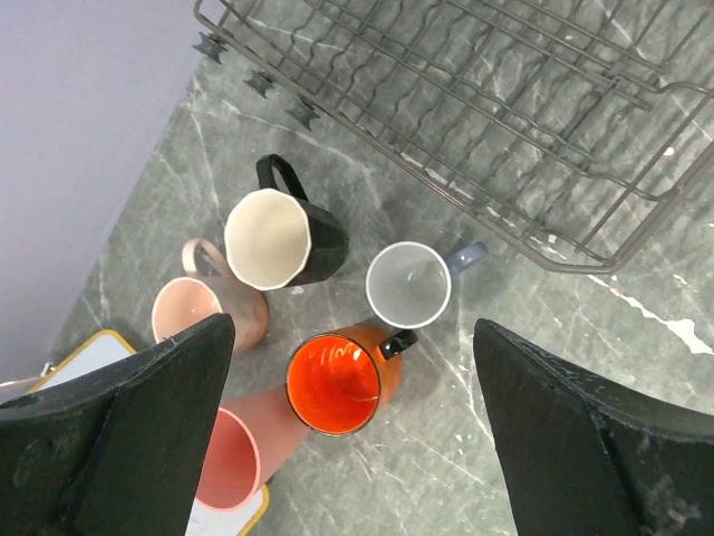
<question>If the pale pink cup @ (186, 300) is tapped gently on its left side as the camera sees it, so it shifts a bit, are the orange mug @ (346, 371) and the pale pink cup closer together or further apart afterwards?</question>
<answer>Closer together.</answer>
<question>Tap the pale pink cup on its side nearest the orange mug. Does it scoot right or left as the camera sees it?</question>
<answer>Left.</answer>
